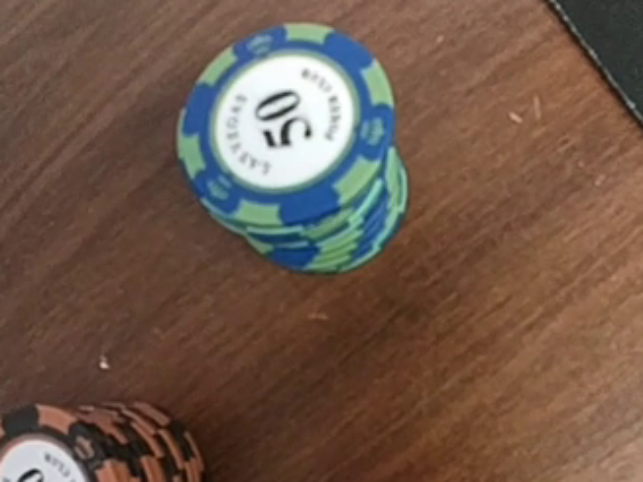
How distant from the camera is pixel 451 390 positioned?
0.146 m

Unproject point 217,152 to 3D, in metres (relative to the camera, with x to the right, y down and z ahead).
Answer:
(-0.019, -0.016, 0.120)

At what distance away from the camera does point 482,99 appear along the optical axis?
0.519ft

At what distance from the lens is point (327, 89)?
119mm

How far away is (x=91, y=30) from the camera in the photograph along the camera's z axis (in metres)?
0.189

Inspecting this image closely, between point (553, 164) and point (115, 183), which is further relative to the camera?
point (115, 183)

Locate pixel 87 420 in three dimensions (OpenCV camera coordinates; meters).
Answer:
(-0.048, 0.035, 0.126)

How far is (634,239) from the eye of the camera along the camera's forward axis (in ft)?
0.470

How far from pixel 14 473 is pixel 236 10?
131mm

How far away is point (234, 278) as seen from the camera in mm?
162

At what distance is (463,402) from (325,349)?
3.4 cm

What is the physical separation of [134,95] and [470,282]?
0.105 meters

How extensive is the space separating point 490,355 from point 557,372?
0.016m

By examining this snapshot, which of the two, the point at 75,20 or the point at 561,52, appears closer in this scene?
the point at 561,52

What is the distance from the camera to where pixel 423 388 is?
0.483 ft

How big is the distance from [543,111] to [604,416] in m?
0.074

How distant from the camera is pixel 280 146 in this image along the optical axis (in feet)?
0.387

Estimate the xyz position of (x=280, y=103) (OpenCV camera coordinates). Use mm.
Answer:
(-8, -25, 120)

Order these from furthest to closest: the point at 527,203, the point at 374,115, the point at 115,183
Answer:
the point at 115,183 > the point at 527,203 > the point at 374,115

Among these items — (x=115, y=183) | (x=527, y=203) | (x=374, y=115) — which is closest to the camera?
(x=374, y=115)

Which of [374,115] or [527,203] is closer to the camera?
[374,115]

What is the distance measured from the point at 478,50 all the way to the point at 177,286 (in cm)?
9.6

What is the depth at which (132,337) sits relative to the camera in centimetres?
16.5
